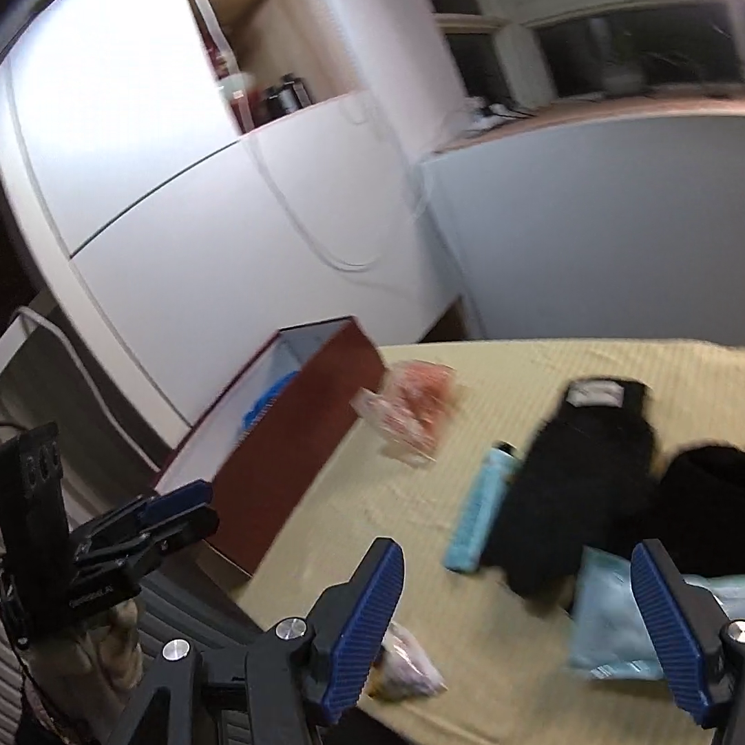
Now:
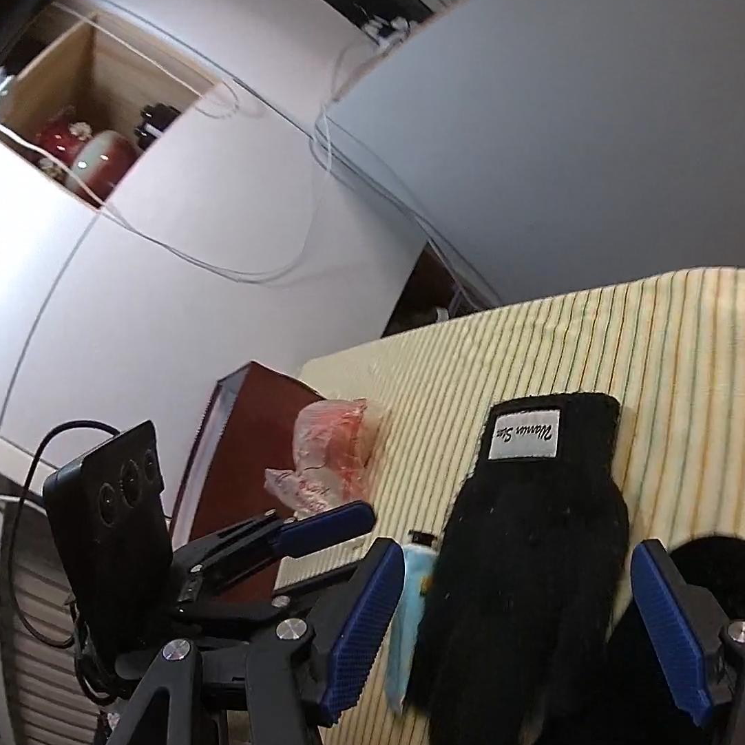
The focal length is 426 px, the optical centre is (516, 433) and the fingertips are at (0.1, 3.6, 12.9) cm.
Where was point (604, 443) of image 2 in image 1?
[640, 405]
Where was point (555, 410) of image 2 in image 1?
[616, 384]
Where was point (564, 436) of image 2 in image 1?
[621, 395]
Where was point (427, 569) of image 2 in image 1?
[508, 466]
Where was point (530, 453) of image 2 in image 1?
[602, 401]
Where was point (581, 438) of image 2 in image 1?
[630, 398]
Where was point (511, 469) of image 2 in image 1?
[583, 411]
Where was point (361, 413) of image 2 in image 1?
[448, 374]
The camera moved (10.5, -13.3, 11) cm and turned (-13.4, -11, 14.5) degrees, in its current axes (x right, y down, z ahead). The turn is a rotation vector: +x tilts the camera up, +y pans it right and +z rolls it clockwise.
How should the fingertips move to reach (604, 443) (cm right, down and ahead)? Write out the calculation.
Same point in image 1: (640, 405)
Lens distortion: small
Without the rotation = (640, 405) rotated by (13.4, 11, -14.5) degrees = (718, 249)
Shift in y = 249 − 443 = -194 px
Pixels from centre = 249 − 433 = -184 px
Depth = (focal length × move down − pixels from centre × move ahead) / shift = (426 × (-13.3) − (-184) × 11) / (-194) = (-5665.8 − (-2024)) / (-194) = -3641.8 / (-194) = 18.8 cm
Right of the camera = (x − centre x) × depth / focal length = (604 − 516) × 18.8 / 426 = 3.9 cm
Down from the camera = (y − centre y) × depth / focal length = (443 − 433) × 18.8 / 426 = 0.4 cm
From the fingertips = (right, down, depth) − fingertips = (3.9, 0.4, 18.8) − (0.1, 3.6, 12.9) = (3.8, -3.2, 5.9) cm
Between the fingers? no
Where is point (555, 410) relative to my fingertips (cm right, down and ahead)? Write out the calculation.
Same point in image 1: (616, 384)
Lens distortion: small
Without the rotation = (616, 384) rotated by (13.4, 11, -14.5) degrees = (685, 233)
Shift in y = 233 − 410 = -177 px
Pixels from centre = 233 − 433 = -200 px
Depth = (focal length × move down − pixels from centre × move ahead) / shift = (426 × (-13.3) − (-200) × 11) / (-177) = (-5665.8 − (-2200)) / (-177) = -3465.8 / (-177) = 19.6 cm
Right of the camera = (x − centre x) × depth / focal length = (555 − 516) × 19.6 / 426 = 1.8 cm
Down from the camera = (y − centre y) × depth / focal length = (410 − 433) × 19.6 / 426 = -1.1 cm
From the fingertips = (right, down, depth) − fingertips = (1.8, -1.1, 19.6) − (0.1, 3.6, 12.9) = (1.7, -4.7, 6.7) cm
Between the fingers? no
